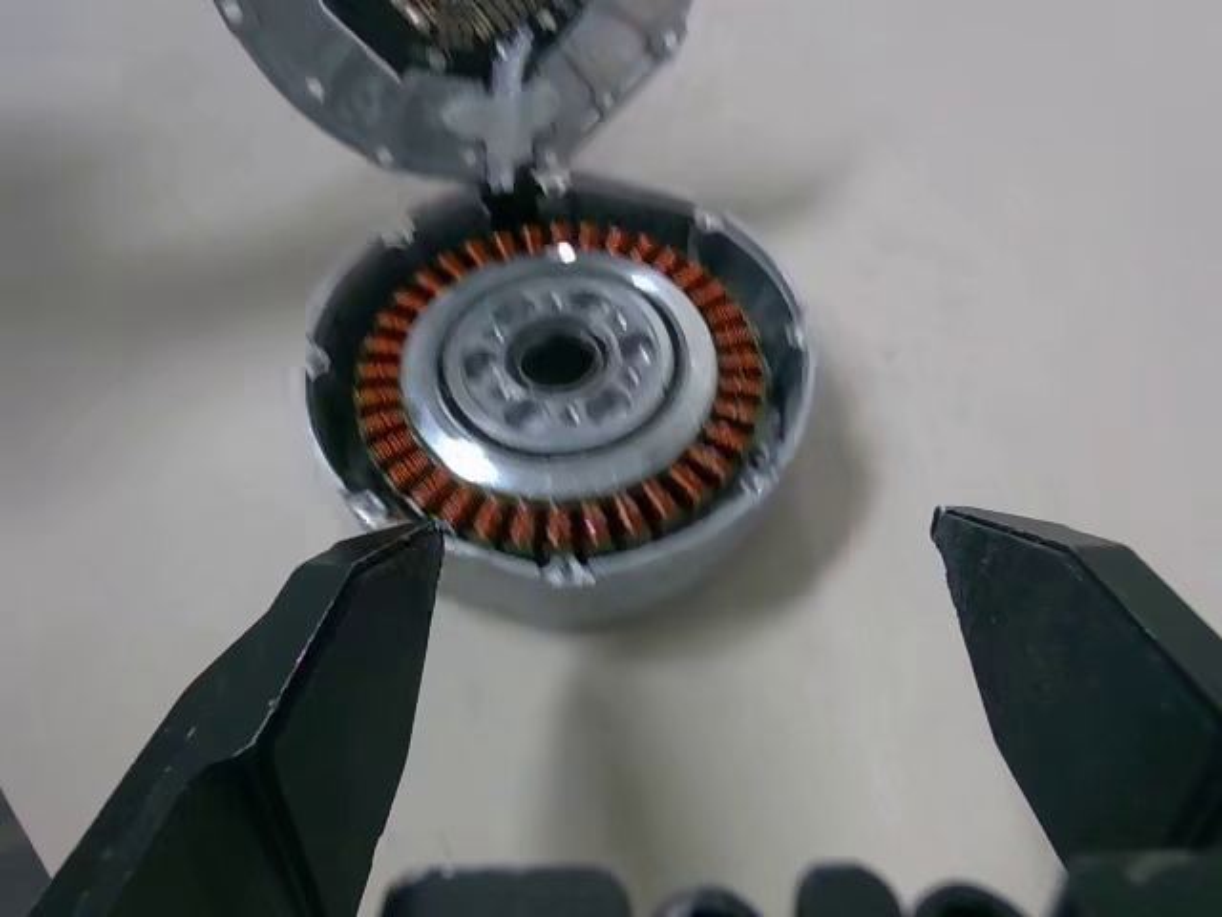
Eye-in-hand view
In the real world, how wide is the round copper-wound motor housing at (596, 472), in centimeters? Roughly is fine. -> 9
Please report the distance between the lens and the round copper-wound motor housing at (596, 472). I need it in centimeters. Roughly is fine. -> 13
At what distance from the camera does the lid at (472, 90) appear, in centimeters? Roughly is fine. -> 15
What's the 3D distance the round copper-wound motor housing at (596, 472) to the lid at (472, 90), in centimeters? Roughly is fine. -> 8
